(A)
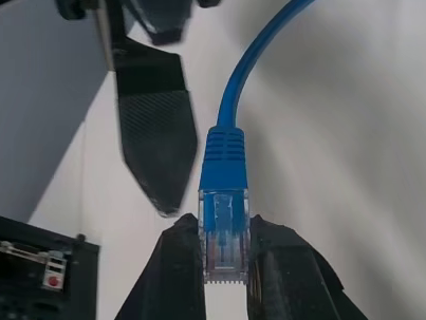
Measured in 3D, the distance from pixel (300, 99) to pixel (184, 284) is 16.2cm.
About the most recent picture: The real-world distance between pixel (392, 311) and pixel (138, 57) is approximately 11.6cm.
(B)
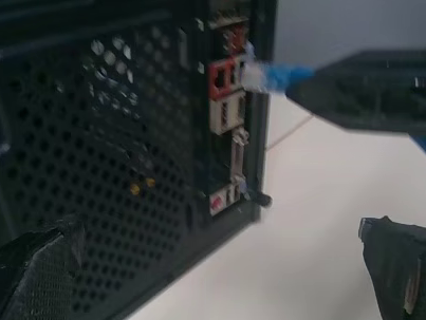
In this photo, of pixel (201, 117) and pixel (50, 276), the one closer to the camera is pixel (50, 276).
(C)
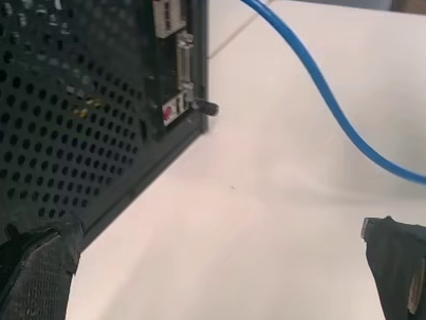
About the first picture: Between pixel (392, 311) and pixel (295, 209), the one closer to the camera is pixel (392, 311).
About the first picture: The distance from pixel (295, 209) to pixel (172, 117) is 8.2cm.
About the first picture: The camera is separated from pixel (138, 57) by 13.8cm.
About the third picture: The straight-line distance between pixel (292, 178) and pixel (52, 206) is 15.9cm.
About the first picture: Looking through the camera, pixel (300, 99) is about 21.4cm away.
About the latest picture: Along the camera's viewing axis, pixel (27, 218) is 18.7cm out.
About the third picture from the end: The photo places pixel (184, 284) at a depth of 6.9cm.
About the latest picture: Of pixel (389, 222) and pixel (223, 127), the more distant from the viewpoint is pixel (223, 127).
